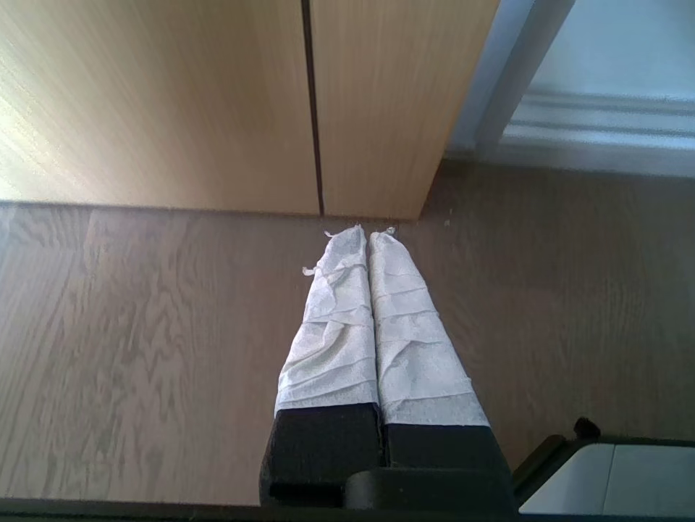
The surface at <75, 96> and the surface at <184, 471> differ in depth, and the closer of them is the surface at <75, 96>.
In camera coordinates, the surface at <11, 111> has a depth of 52.7 cm.
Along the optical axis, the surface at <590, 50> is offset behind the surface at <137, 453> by 17.2 cm.
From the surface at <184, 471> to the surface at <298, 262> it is 34.4 cm.
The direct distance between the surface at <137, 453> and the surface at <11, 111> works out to 47.2 cm.
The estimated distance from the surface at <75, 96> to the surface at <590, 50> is 78.8 cm.
